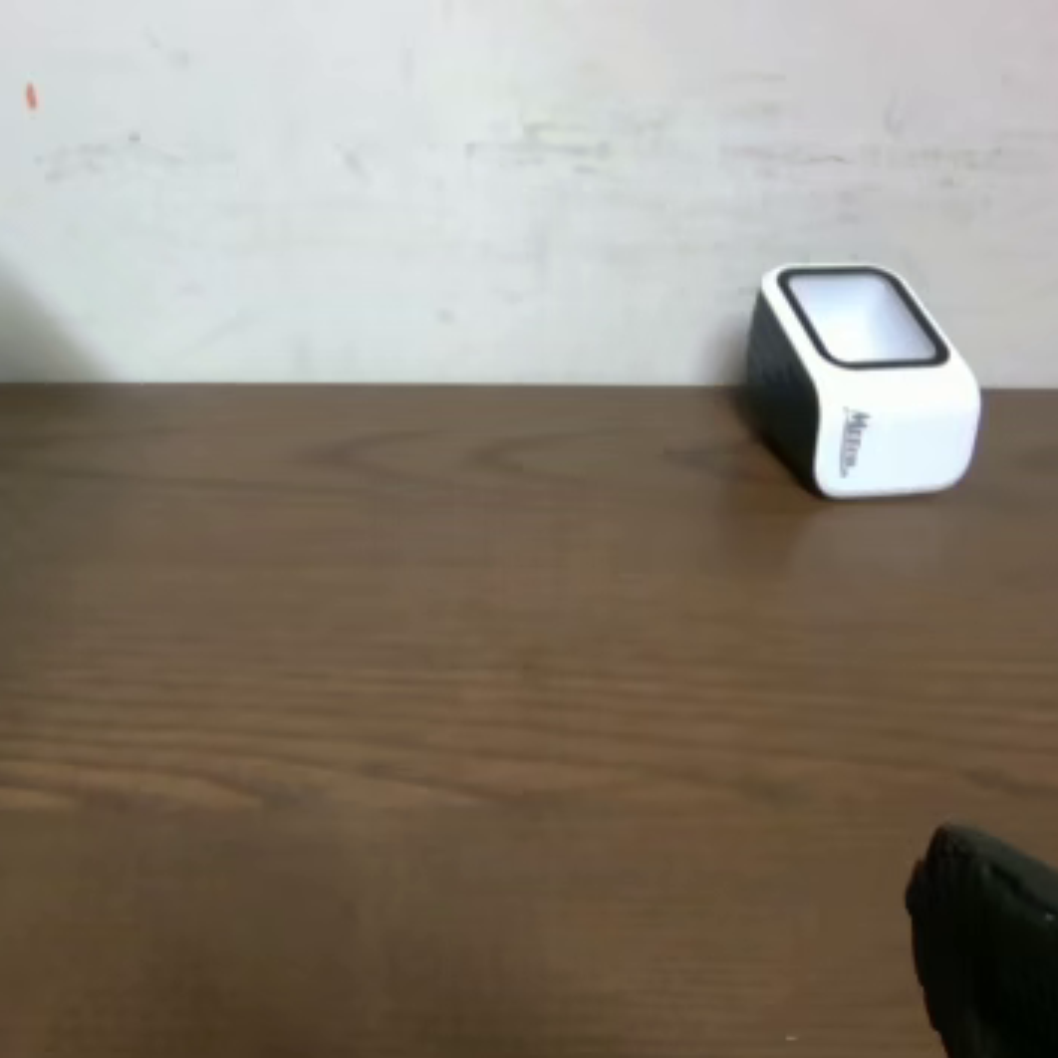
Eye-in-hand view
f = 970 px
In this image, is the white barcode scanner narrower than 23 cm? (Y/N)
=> Y
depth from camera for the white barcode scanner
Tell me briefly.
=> It's about 47.4 cm away.
